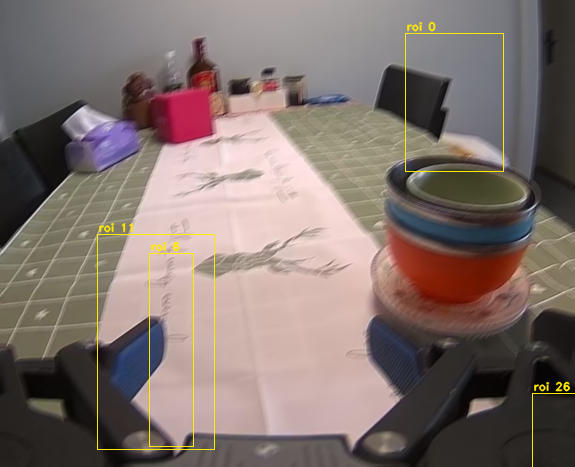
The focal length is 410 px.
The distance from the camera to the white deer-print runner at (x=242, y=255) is 47.3 cm.
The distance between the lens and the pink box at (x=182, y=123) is 97.5 cm.
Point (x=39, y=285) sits 43.0 cm from the camera.
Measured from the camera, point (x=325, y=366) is 30.7 cm away.
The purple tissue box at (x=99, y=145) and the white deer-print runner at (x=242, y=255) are 54.6 cm apart.
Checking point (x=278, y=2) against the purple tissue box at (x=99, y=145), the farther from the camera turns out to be point (x=278, y=2).
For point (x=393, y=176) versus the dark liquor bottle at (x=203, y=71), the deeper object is the dark liquor bottle at (x=203, y=71).
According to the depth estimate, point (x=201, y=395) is 28.8 cm from the camera.
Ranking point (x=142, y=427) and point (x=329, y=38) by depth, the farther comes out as point (x=329, y=38).
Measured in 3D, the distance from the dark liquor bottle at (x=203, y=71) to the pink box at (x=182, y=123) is 36.0 cm.
